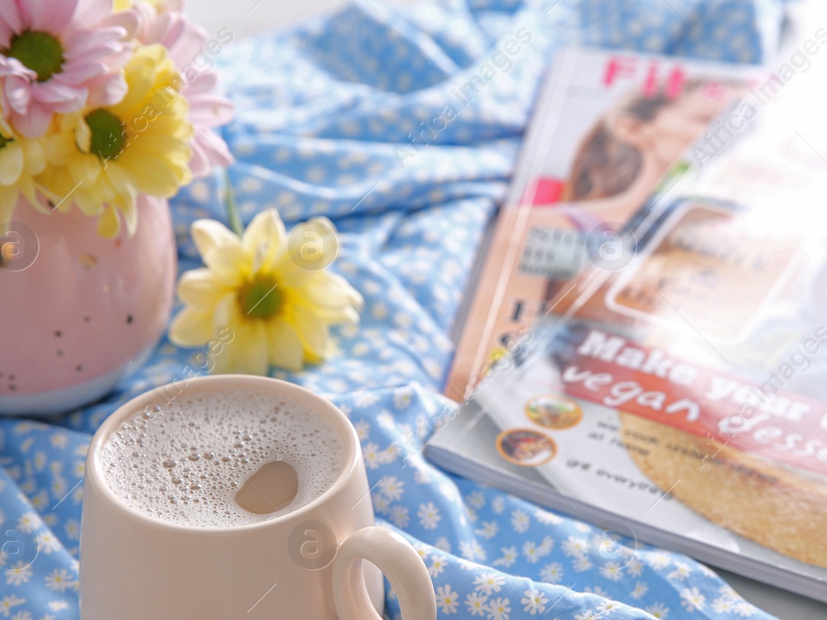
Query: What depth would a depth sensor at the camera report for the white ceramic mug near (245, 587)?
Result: Along the camera's viewing axis, the white ceramic mug near (245, 587) is 46.0 cm out.
